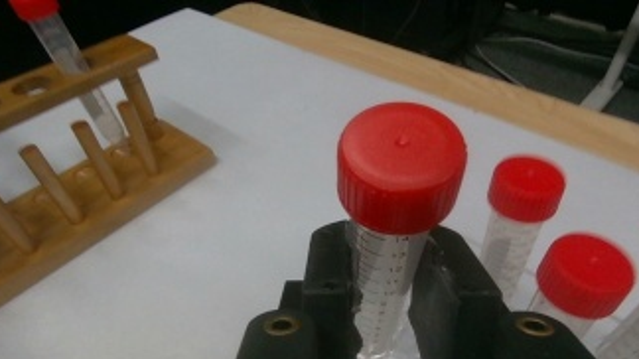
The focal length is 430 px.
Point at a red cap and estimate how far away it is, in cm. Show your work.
Location: (401, 143)
Opposite edges: (402, 103), (402, 233)
Span in pixels = 233 − 103 = 130 px
Actual span ≈ 1.8 cm
Depth = focal length × actual span ÷ span in pixels = 430 × 1.8 ÷ 130 = 6.0 cm
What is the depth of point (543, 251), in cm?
26.8
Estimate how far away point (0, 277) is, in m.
0.248
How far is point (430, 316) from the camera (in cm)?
8.7
